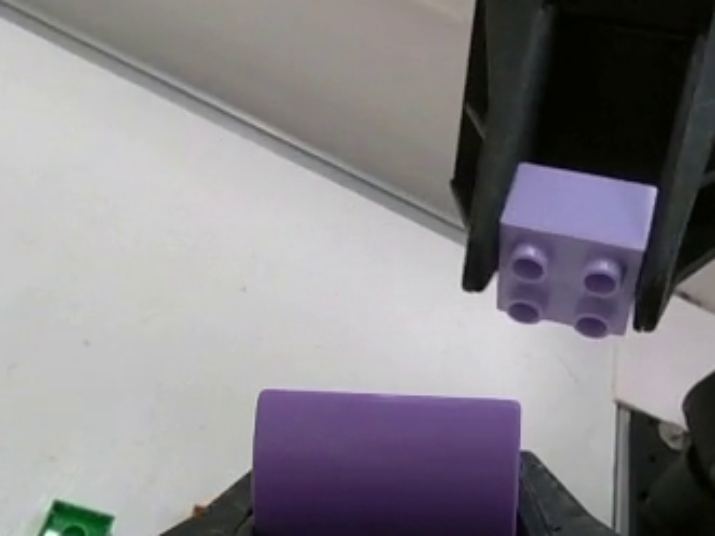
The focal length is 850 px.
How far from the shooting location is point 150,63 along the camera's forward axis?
0.83 m

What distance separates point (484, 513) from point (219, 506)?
0.04 meters

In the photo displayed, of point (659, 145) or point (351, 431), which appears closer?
point (351, 431)

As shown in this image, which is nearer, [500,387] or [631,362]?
[500,387]

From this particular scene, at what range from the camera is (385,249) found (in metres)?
0.72

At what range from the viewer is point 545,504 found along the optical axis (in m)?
0.11

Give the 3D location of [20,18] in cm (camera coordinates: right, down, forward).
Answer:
(-29.5, -21.7, 80.4)

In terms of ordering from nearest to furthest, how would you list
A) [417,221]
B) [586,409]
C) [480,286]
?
[480,286], [586,409], [417,221]

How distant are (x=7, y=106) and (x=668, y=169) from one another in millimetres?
601

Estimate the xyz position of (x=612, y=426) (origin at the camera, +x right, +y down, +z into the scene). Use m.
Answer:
(0.205, 0.127, 0.656)

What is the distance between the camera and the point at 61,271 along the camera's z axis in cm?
57.1

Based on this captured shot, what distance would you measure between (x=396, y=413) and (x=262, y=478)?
0.057 ft

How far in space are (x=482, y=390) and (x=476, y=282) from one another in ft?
1.53

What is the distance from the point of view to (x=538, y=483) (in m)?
0.12

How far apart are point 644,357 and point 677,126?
0.59 meters

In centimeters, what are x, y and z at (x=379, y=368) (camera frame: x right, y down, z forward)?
(1.6, 7.3, 61.1)

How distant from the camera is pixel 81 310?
553 mm

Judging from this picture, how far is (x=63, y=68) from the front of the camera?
2.421 feet

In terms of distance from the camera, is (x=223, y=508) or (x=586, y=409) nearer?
(x=223, y=508)

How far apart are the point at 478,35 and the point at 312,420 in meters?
0.17

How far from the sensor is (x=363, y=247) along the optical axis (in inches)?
27.94

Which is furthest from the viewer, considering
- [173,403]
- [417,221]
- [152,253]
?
[417,221]

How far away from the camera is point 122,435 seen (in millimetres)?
493
